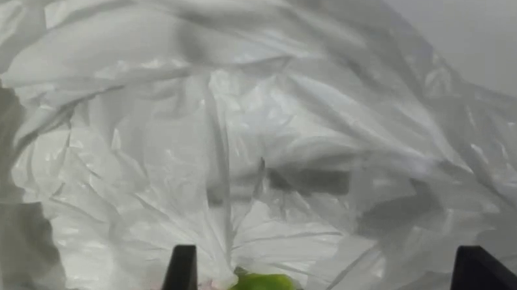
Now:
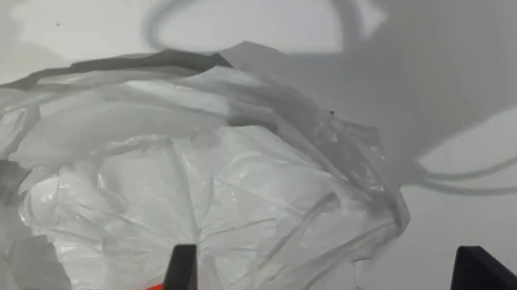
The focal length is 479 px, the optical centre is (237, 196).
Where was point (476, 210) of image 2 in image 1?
out of view
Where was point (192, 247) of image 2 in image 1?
on the gripper
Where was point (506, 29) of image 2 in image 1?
out of view
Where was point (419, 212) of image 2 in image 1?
out of view
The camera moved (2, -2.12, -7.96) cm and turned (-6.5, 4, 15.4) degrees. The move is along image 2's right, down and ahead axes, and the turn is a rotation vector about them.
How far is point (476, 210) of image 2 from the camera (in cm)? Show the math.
Match in image 1: out of view, so can't triangulate
Estimated depth ≈ 39.9 cm
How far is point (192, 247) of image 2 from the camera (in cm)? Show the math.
Match in image 1: it moves with the camera, so can't triangulate
Estimated depth ≈ 15.2 cm
